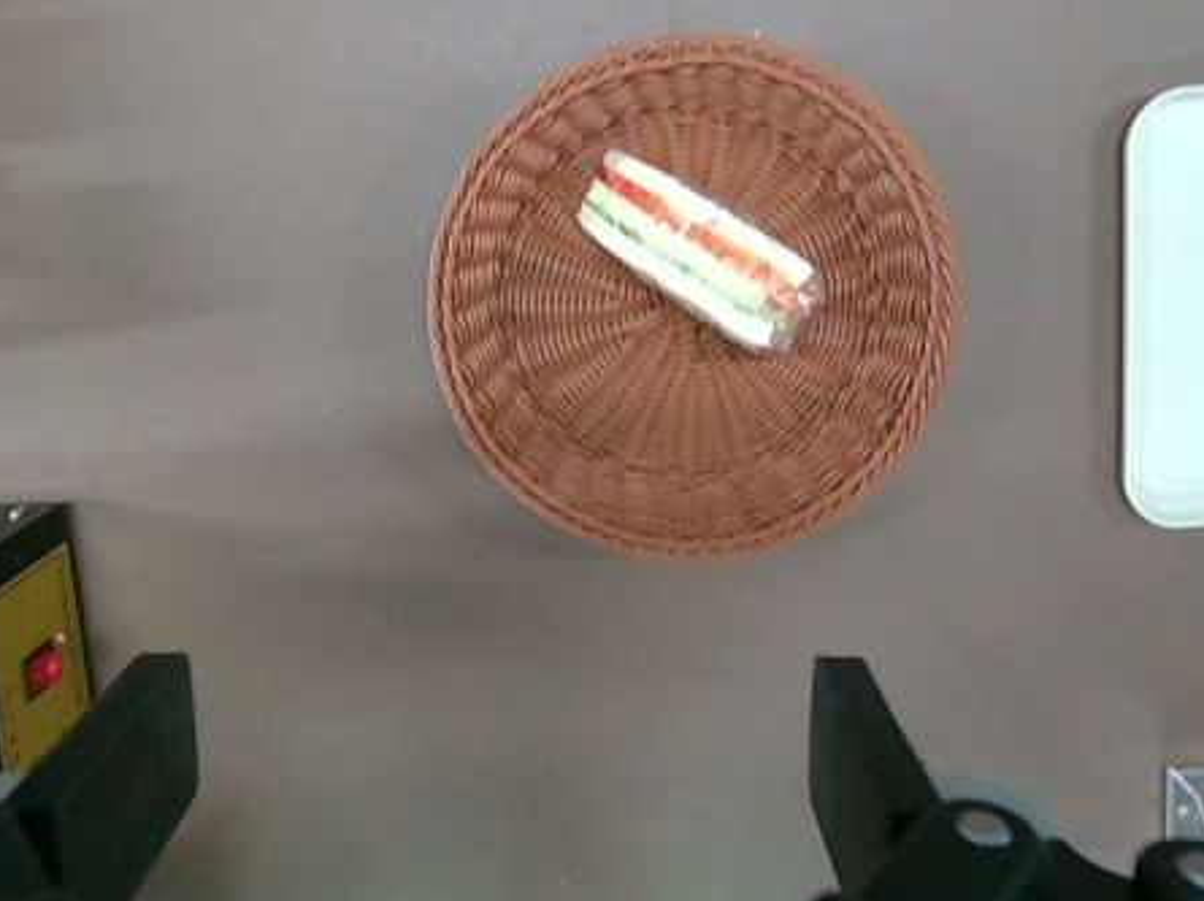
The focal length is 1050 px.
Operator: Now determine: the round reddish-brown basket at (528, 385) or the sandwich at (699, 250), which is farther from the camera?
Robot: the round reddish-brown basket
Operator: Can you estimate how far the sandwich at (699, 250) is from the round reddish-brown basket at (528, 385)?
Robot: about 15.5 centimetres
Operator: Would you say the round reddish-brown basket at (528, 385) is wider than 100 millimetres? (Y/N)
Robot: Y
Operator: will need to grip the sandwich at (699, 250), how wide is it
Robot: about 5.2 centimetres
